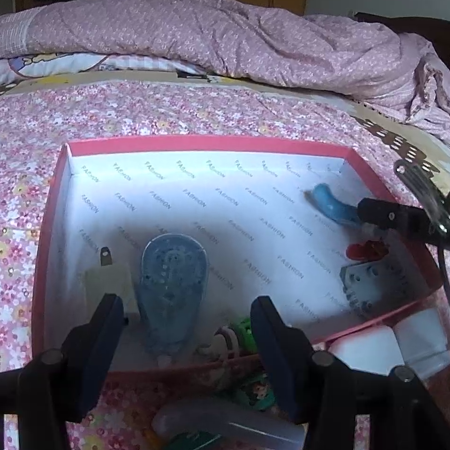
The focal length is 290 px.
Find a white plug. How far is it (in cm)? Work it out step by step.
Pixel: (108, 282)
Endpoints: (83, 285), (131, 278)
Size in pixels = sqrt((131 - 83)^2 + (285 - 278)^2) = 49 px
Physical size ≈ 2.6 cm
Distance from the camera = focal length * physical size / size in pixels = 290 * 2.6 / 49 = 15.4 cm
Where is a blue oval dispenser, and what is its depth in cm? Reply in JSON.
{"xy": [172, 282], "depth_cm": 16.5}
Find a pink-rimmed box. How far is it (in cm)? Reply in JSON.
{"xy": [52, 206], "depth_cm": 17.6}
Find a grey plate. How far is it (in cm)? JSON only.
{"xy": [370, 282], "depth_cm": 18.9}
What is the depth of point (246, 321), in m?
0.148
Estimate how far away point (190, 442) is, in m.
0.111
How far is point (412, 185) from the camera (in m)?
0.119
